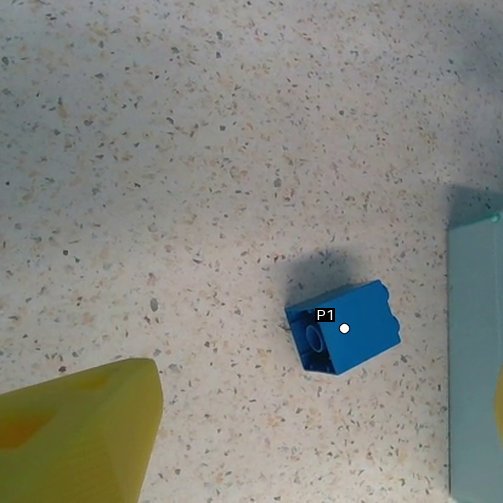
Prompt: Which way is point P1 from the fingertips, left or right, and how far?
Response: Right 0.7 centimeters.

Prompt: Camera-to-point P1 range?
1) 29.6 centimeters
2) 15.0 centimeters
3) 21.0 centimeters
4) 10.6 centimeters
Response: 3) 21.0 centimeters

